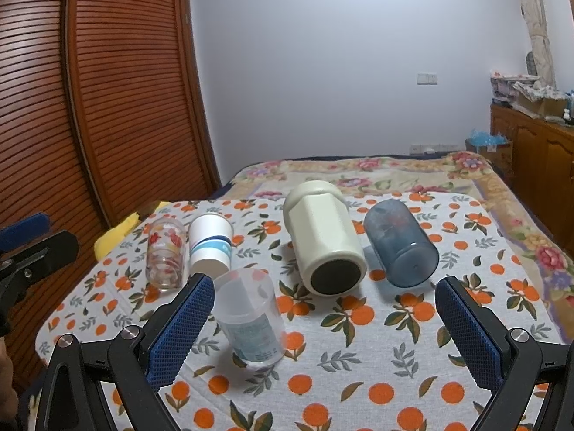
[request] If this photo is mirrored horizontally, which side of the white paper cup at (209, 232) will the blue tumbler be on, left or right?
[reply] left
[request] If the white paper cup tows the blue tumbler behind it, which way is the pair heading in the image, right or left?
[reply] left
